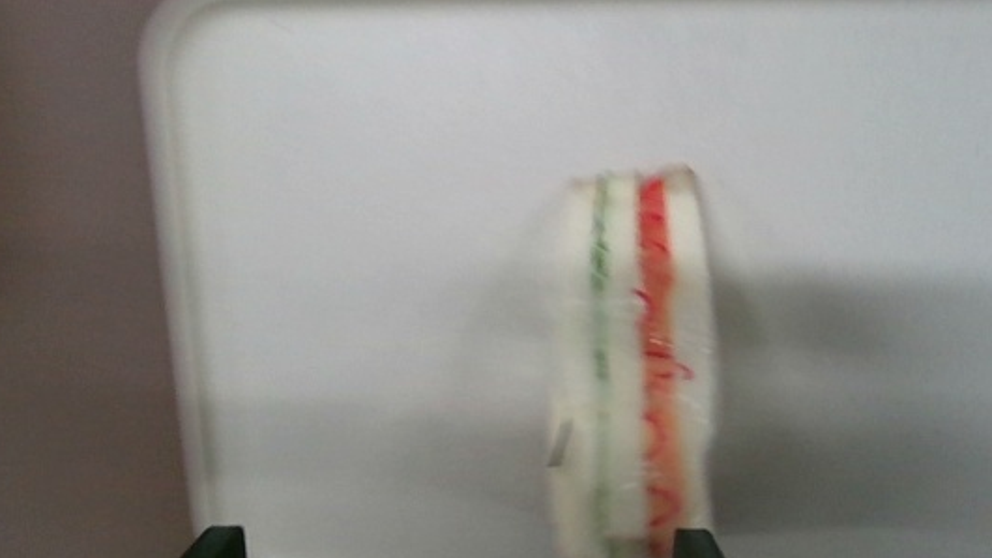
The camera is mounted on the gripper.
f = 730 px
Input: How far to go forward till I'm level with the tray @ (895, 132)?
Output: Around 11.7cm to go.
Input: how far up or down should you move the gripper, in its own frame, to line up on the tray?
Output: Jog 9.8cm up.
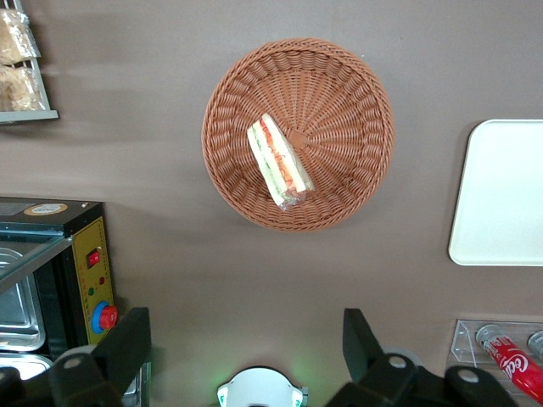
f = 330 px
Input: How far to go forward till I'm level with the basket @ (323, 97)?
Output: Around 38.6cm to go.
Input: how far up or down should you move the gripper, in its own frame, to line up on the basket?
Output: Jog 16.5cm up.
